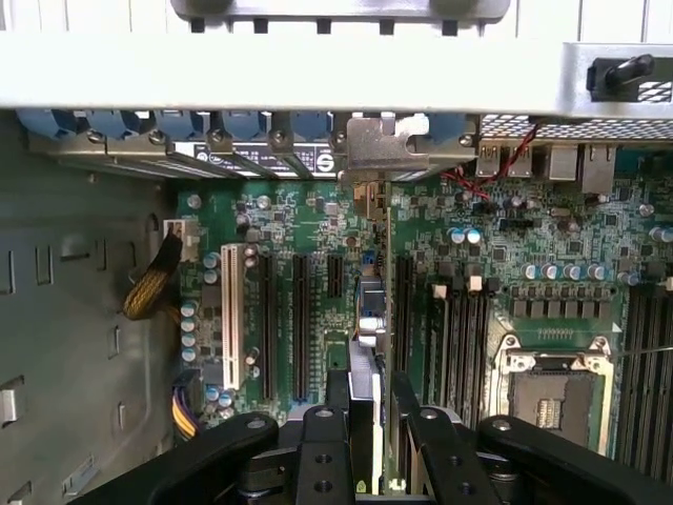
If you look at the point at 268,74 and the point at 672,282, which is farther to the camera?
the point at 672,282

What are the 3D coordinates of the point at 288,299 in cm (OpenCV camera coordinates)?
(-2.9, 2.5, 25.2)

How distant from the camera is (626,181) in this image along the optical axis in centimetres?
24.3

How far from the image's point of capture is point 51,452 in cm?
15.2

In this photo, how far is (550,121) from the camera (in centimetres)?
11.0

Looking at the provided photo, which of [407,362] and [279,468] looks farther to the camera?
[407,362]

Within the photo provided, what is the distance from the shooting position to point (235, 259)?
0.778 ft

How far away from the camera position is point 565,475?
84 millimetres

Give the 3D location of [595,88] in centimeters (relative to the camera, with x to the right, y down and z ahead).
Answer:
(5.9, -3.8, 9.3)

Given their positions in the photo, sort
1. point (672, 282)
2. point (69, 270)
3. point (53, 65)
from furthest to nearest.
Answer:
point (672, 282), point (69, 270), point (53, 65)

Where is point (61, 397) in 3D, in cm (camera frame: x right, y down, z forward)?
(-10.6, 5.4, 15.8)

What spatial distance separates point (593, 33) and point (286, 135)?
23.6cm

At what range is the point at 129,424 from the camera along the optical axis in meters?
0.209

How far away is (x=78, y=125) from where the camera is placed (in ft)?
0.437

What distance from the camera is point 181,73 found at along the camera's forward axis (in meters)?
0.093

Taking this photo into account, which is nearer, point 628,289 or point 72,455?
point 72,455

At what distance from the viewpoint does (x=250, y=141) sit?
0.136 meters

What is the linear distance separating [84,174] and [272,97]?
4.57 inches

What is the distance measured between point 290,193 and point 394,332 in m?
0.105

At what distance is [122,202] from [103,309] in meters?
0.052

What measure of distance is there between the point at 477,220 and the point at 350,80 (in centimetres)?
17.4

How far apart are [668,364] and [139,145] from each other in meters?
0.310

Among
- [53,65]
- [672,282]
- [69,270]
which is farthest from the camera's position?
[672,282]
